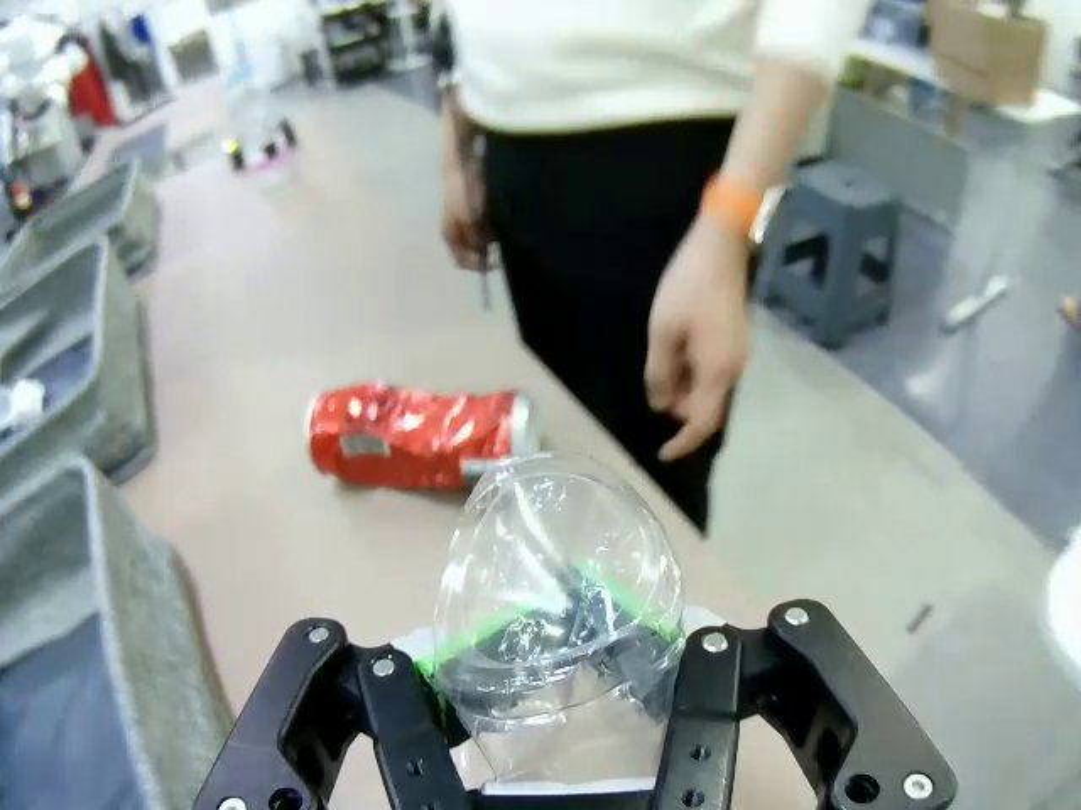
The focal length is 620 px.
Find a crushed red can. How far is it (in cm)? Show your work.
Position in the image: (377, 434)
Endpoints: (419, 486), (425, 391)
Span in pixels = √((425 - 419)² + (486 - 391)²) = 95 px
Real span ≈ 5.3 cm
Depth = focal length · real span / span in pixels = 620 · 5.3 / 95 = 34.6 cm
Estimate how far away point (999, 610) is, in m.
1.064
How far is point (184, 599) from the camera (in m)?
0.304
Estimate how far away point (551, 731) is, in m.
0.097
